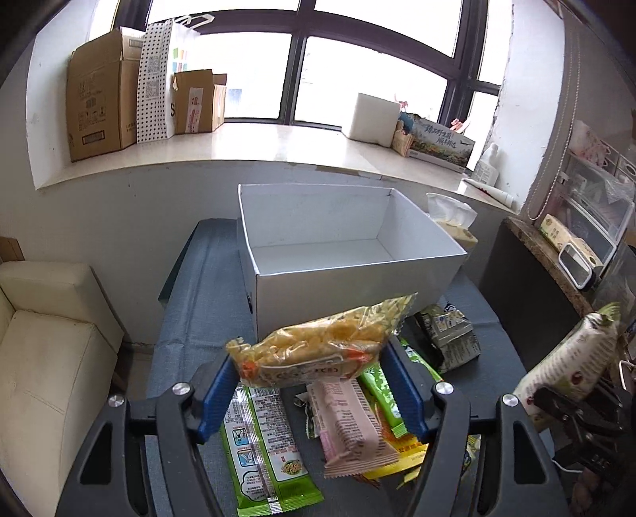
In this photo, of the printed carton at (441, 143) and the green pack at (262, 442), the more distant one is the printed carton.
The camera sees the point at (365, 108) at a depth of 66.2 cm.
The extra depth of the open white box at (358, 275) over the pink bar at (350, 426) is 7.7 cm.
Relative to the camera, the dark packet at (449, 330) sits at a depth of 29.3 cm.
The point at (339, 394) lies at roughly 19.7 cm from the camera.
